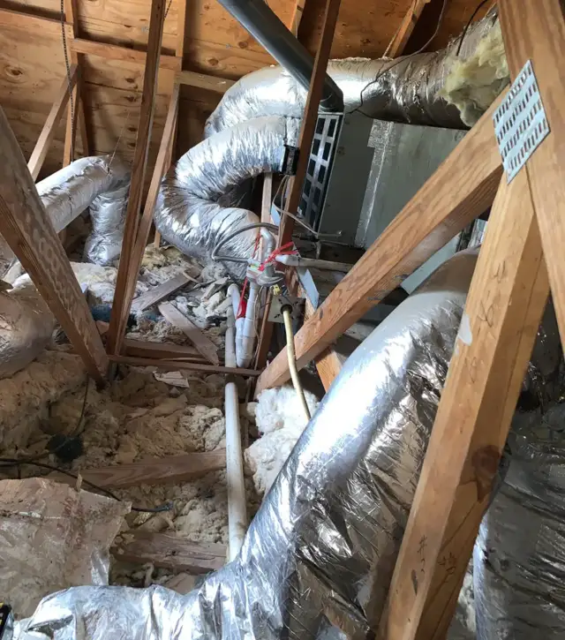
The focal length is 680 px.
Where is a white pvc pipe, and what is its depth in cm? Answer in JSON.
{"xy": [233, 454], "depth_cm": 225.1}
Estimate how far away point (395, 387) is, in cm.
130.8
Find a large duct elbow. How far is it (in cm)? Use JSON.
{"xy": [366, 87], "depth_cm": 295.8}
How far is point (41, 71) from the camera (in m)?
3.729
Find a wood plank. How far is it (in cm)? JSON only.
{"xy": [405, 244], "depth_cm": 147.9}
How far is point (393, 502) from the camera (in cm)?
129.2
